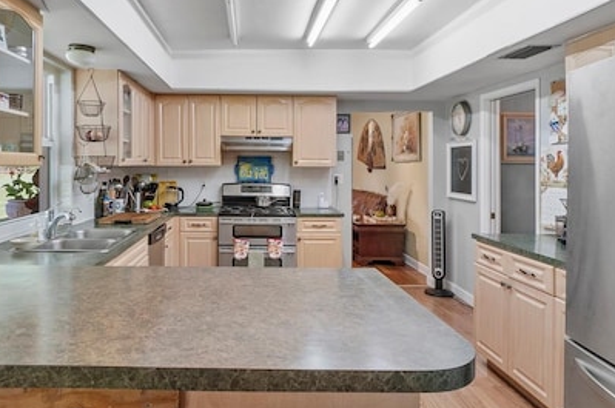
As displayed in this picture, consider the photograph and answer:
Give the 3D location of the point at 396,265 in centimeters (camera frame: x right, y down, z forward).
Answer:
(122, 85, 638)

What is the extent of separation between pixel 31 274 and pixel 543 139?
355cm

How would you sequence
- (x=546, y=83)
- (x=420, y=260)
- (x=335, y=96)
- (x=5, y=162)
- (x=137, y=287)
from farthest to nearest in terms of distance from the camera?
1. (x=420, y=260)
2. (x=335, y=96)
3. (x=546, y=83)
4. (x=5, y=162)
5. (x=137, y=287)

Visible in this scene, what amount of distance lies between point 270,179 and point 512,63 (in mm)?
2635

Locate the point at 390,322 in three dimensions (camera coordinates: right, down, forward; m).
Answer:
(0.19, 0.29, 1.11)

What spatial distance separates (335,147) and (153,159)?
6.46ft

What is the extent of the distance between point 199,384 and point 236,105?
3980 millimetres

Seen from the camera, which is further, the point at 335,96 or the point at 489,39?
the point at 335,96

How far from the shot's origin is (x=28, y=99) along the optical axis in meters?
1.83

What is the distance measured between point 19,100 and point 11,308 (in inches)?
45.9

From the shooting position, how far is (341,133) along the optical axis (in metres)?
5.33

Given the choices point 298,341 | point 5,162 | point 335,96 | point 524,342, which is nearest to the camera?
point 298,341

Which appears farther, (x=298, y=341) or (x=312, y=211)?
(x=312, y=211)

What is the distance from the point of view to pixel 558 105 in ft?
11.0

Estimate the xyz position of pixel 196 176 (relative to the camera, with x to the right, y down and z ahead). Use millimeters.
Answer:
(-1307, -329, 4800)

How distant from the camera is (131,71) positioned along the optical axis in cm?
328

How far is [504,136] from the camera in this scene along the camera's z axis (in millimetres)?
4454

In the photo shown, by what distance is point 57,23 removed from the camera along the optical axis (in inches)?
83.5

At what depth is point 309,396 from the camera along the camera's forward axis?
1075mm

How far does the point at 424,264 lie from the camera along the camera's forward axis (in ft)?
19.1

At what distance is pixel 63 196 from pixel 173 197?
1623mm

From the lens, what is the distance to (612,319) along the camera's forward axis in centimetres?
172

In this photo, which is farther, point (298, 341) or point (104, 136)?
point (104, 136)
